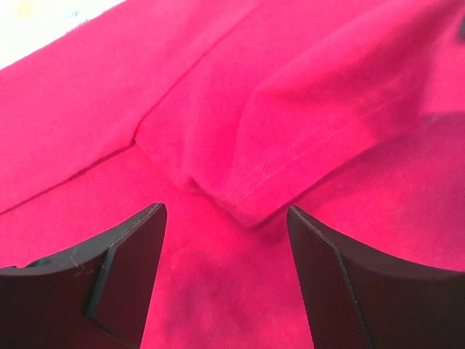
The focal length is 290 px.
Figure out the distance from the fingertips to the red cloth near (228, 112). 2.7 inches.
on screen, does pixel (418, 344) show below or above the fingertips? Below.
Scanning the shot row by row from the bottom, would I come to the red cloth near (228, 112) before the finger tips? No.
